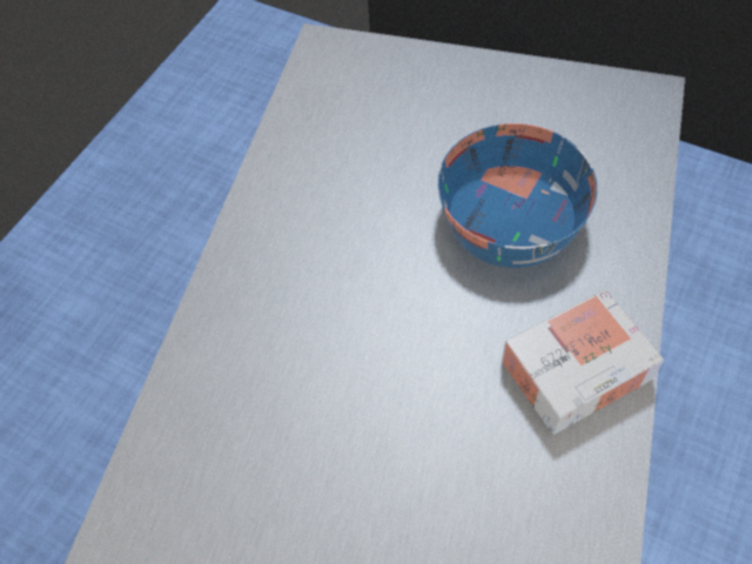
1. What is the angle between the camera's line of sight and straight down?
Approx. 32°.
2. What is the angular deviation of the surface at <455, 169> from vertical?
Approx. 15°.
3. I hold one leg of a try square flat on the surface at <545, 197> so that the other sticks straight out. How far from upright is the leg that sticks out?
Approx. 0°.
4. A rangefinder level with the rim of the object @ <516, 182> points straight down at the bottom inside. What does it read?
Approx. 38 millimetres.
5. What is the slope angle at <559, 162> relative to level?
Approx. 75°.
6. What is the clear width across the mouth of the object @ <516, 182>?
Approx. 113 millimetres.
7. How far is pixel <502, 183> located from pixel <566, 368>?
Approx. 178 millimetres.
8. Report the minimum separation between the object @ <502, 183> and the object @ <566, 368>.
Approx. 44 millimetres.
